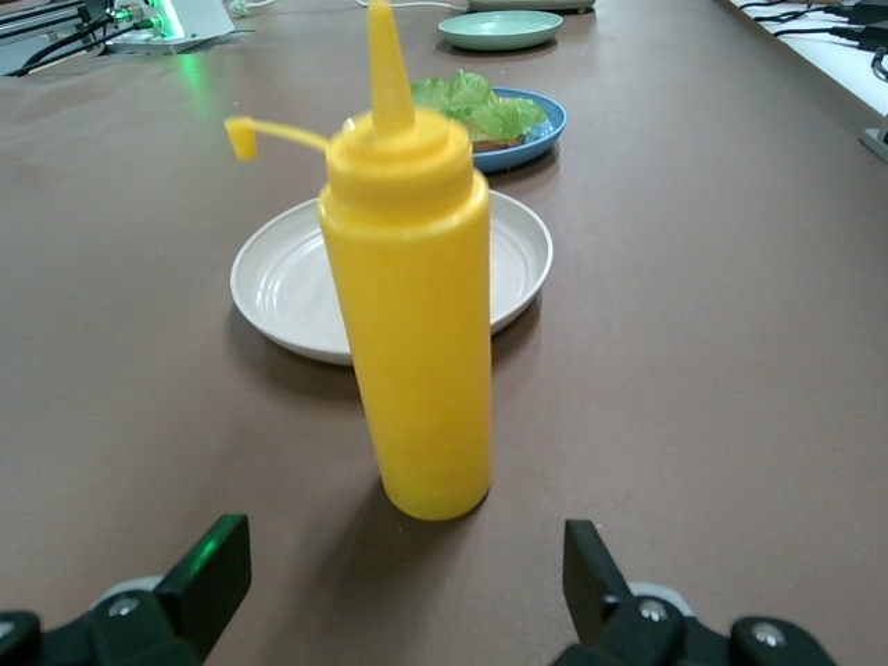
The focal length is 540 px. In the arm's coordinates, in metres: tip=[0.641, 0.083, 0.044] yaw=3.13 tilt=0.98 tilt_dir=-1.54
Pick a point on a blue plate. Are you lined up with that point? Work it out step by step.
Blue plate: at (544, 135)
Spot straight below the gripper: (427, 598)
Error right in the image ≈ 0.101 m
Error up in the image ≈ 0.398 m
Image right, in the arm's axes = (cos(yaw), sin(yaw)) = (cos(3.13), sin(3.13)) = (-1.000, 0.012)
Image up, in the arm's axes = (-sin(yaw), cos(yaw)) = (-0.012, -1.000)
Move = error right · image right + error up · image up = 0.101 · (-1.000, 0.012) + 0.398 · (-0.012, -1.000) = (-0.106, -0.397) m
New position = tip + move = (0.641, 0.083) + (-0.106, -0.397) = (0.535, -0.314) m
Length of the move = √((-0.106)² + (-0.397)²) = 0.411 m
Lined up (within 0.02 m)? 0.411 ≥ 0.02, so no
